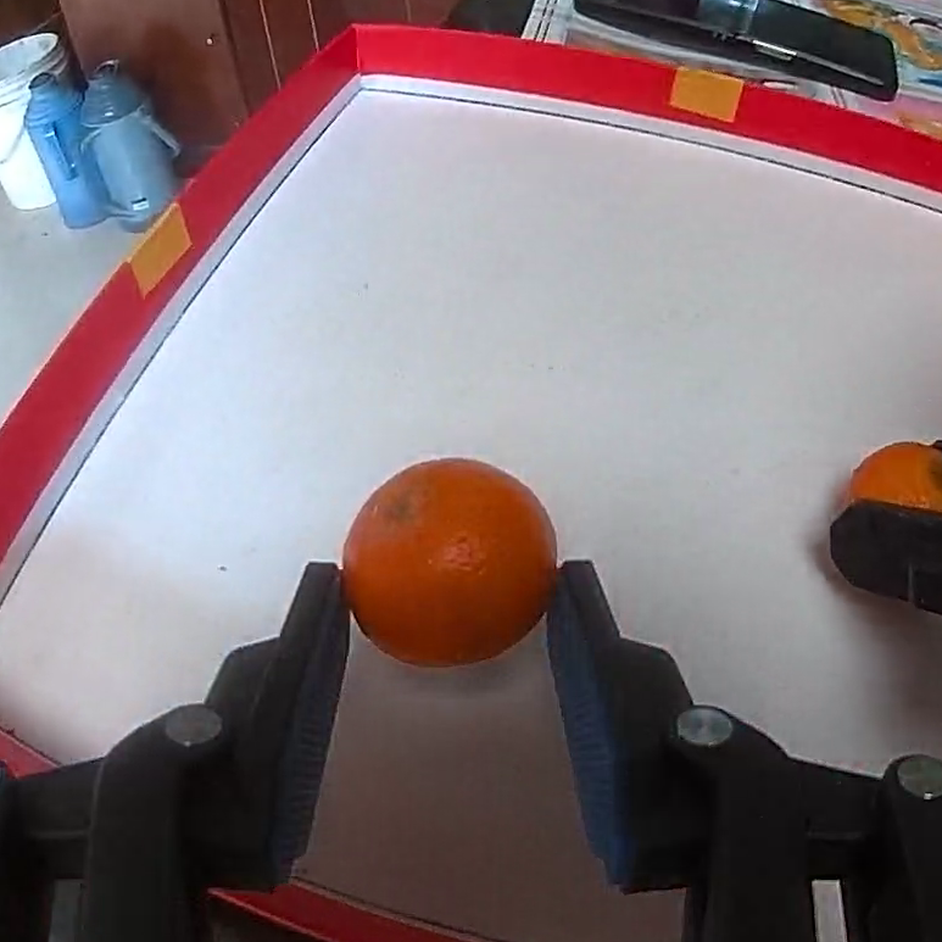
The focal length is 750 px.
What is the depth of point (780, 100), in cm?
23.1
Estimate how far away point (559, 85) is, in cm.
25.6
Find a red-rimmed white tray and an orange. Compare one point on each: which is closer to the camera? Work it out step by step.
Red-rimmed white tray: pixel (669, 295), depth ≈ 20.1 cm
Orange: pixel (452, 548), depth ≈ 11.0 cm
Comparison: 11.0 < 20.1
Answer: orange
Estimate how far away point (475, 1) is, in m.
0.398
